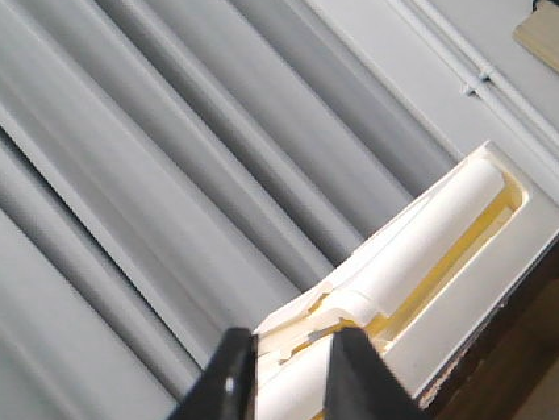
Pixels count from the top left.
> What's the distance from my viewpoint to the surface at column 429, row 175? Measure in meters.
Somewhere near 1.066m.
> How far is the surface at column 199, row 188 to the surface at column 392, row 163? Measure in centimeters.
Around 33.1cm, point to point.
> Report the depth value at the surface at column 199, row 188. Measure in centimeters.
It's roughly 93.6cm from the lens.
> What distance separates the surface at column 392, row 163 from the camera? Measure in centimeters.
Maybe 106.4cm.
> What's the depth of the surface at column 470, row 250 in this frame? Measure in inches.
About 15.4in from the camera.
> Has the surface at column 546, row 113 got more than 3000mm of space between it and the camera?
no
